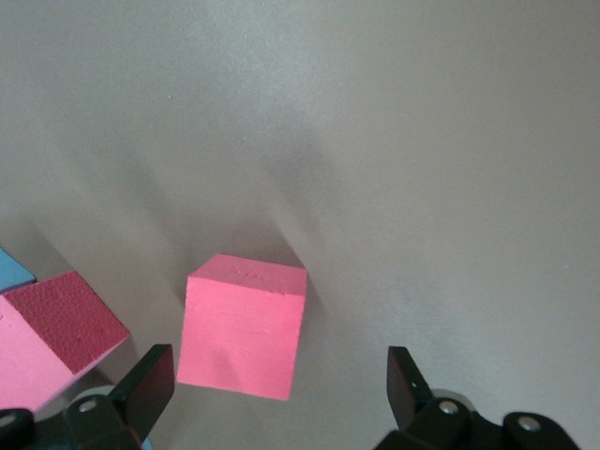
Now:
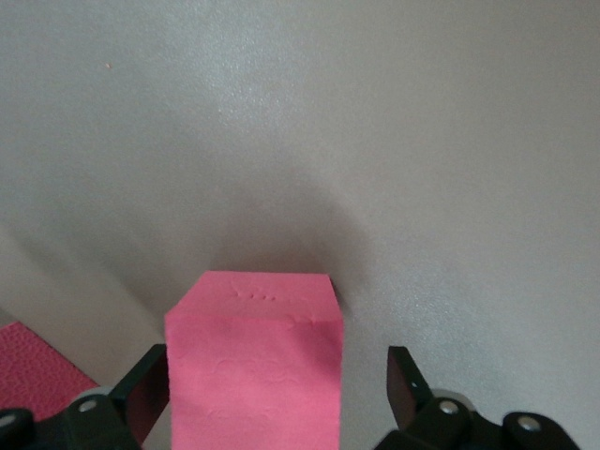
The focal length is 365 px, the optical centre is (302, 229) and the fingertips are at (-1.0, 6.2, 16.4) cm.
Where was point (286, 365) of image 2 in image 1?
[262, 321]
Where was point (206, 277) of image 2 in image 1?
[217, 257]
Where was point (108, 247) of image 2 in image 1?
[148, 226]
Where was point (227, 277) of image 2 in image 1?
[232, 259]
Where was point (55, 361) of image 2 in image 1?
[97, 303]
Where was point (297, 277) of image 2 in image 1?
[283, 268]
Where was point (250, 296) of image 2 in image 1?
[246, 274]
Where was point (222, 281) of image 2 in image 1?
[228, 262]
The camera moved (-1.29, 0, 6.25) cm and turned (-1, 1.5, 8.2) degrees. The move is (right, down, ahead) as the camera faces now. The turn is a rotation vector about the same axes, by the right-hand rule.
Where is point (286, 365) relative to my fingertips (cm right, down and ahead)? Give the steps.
Same point in image 1: (262, 321)
Lens distortion: small
With the camera's turn undone = (262, 321) rotated by (1, -1.5, -8.2) degrees = (266, 320)
Disparity in y = 320 − 365 = -45 px
Pixels from centre = 320 − 229 = 91 px
Depth = (focal length × move down − pixels from centre × move ahead) ÷ disparity = (365 × 0 − 91 × 6.25) ÷ (-45) = (0 − 568.75) ÷ (-45) = -568.75 ÷ (-45) = 12.6 cm
Right of the camera = (x − centre x) × depth ÷ focal length = (286 − 302) × 12.6 ÷ 365 = -0.6 cm
Down from the camera = (y − centre y) × depth ÷ focal length = (365 − 229) × 12.6 ÷ 365 = 4.7 cm
From the fingertips = (right, down, depth) − fingertips = (-0.6, 4.7, 12.6) − (-1.0, 6.2, 16.4) = (0.4, -1.5, -3.8) cm
If I closed now, would that point be between the fingertips? no
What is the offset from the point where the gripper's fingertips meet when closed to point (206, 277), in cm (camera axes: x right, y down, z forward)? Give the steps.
Same point in image 1: (217, 257)
Lens distortion: small, but the point shifts too little to triangulate reliably
Estimated depth ≈ 17.2 cm
Right of the camera = (x − centre x) × depth ÷ focal length = (206 − 302) × 17.2 ÷ 365 = -4.5 cm
Down from the camera = (y − centre y) × depth ÷ focal length = (277 − 229) × 17.2 ÷ 365 = 2.3 cm
From the fingertips = (right, down, depth) − fingertips = (-4.5, 2.3, 17.2) − (-1.0, 6.2, 16.4) = (-3.5, -3.9, 0.8) cm
If I closed now, would that point be between the fingertips? no
